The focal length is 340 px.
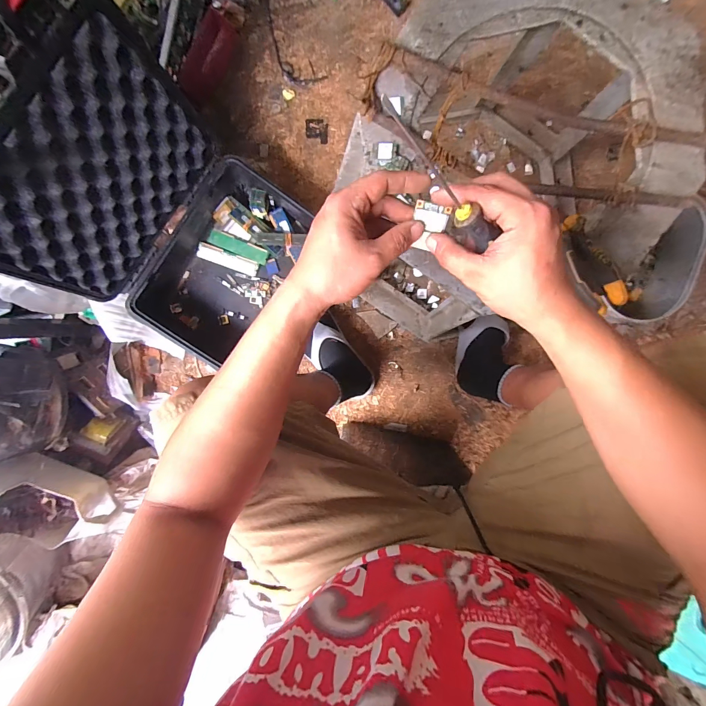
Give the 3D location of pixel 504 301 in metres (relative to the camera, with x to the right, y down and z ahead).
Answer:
(0.118, -0.040, 0.263)

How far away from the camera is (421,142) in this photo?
39.6 centimetres

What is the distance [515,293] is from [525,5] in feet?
1.28

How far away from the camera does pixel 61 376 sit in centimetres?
70.1

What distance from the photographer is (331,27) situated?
718 mm

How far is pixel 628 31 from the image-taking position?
390mm

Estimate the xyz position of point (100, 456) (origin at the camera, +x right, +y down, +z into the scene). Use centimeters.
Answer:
(-57.1, 23.5, 76.2)

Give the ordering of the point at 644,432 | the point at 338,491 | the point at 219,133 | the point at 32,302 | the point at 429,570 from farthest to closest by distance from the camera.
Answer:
the point at 219,133 > the point at 32,302 > the point at 338,491 > the point at 429,570 > the point at 644,432

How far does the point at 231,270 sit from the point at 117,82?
34.4 cm

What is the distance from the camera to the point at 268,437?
0.30 meters

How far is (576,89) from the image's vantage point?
0.70 meters

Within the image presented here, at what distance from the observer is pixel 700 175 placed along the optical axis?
39.8 cm

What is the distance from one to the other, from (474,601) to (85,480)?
0.82 metres

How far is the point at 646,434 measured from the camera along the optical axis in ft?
0.78

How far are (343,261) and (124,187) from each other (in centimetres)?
50.6

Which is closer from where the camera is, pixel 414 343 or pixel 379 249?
pixel 379 249

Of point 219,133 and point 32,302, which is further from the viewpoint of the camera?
point 219,133

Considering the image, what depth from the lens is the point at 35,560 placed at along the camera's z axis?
0.66 metres

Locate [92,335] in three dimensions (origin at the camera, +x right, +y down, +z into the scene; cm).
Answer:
(-60.4, -4.1, 78.2)

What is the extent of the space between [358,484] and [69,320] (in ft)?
2.57

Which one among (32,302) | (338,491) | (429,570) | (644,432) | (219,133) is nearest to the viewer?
(644,432)

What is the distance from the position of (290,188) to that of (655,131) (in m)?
0.63

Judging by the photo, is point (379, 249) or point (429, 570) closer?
point (379, 249)
